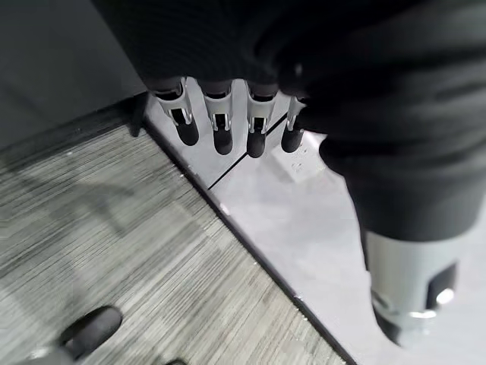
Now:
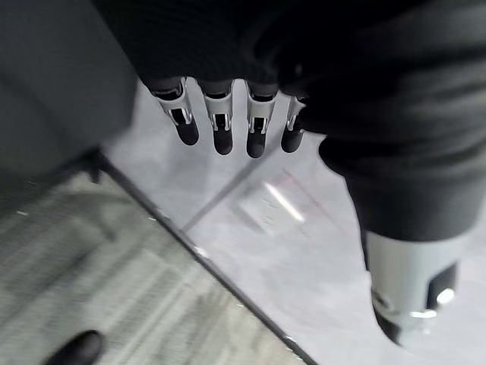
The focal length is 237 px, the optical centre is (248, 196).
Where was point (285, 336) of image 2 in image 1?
[294, 295]
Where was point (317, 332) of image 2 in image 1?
[325, 289]
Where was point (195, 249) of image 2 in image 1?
[219, 206]
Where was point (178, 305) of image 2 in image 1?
[200, 253]
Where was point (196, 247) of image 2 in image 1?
[220, 204]
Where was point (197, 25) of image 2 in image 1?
on the gripper
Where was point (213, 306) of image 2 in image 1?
[230, 259]
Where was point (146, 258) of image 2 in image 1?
[174, 209]
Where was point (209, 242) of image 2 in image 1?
[234, 199]
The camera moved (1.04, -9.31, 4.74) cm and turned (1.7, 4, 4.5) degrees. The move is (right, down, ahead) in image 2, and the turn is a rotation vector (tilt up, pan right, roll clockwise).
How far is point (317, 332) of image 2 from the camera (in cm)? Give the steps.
Same point in image 1: (325, 289)
Lens distortion: small
With the camera's turn undone = (325, 289) rotated by (-1.7, -4, -4.5) degrees = (315, 289)
Parallax in y = 289 - 332 = -43 px
Pixels from centre = 289 - 196 = 93 px
Depth = (focal length · move down - pixels from centre · move ahead) / parallax = (237 · (-9.31) - 93 · 4.74) / (-43) = (-2206.47 - 440.82) / (-43) = -2647.29 / (-43) = 61.6 cm
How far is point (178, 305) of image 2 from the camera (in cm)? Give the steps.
Same point in image 1: (200, 253)
Lens distortion: small
With the camera's turn undone = (200, 253) rotated by (-1.7, -4, -4.5) degrees = (187, 266)
Parallax in y = 266 - 305 = -39 px
Pixels from centre = 266 - 196 = 70 px
Depth = (focal length · move down - pixels from centre · move ahead) / parallax = (237 · (-9.31) - 70 · 4.74) / (-39) = (-2206.47 - 331.8) / (-39) = -2538.27 / (-39) = 65.1 cm
